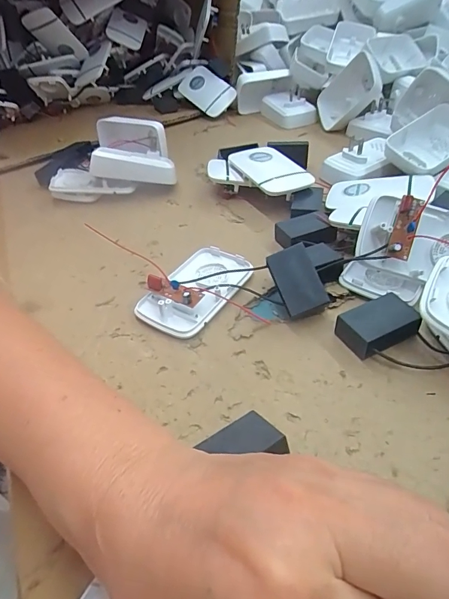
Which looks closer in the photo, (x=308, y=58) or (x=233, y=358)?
(x=233, y=358)

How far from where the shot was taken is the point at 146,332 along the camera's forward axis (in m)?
0.29

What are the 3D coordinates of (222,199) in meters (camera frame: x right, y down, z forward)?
(-0.002, -0.109, 0.436)

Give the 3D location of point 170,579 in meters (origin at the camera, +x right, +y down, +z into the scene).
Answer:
(-0.015, 0.078, 0.111)

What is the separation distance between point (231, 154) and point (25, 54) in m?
0.47

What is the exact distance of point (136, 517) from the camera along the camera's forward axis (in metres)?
0.13

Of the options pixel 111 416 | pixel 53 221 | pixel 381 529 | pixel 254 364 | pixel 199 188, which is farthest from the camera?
pixel 199 188

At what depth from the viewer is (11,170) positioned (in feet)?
1.72

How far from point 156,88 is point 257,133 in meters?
0.23

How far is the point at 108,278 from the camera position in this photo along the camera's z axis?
35.0 cm

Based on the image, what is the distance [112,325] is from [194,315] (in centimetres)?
6.3

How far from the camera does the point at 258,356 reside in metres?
0.27

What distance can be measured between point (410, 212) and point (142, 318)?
0.20m

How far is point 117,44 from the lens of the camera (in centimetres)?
65.9

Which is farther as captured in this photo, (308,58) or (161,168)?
(308,58)

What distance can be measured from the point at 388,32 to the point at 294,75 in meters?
0.14

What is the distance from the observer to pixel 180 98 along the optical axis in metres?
0.66

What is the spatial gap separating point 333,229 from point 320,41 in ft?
1.37

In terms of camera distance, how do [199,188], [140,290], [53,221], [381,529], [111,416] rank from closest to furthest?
[381,529] → [111,416] → [140,290] → [53,221] → [199,188]

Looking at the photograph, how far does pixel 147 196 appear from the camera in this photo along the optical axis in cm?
44.8

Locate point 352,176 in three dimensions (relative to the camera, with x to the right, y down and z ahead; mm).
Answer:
(135, -129, 418)

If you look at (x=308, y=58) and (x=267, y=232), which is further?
(x=308, y=58)

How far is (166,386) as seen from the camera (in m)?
0.26
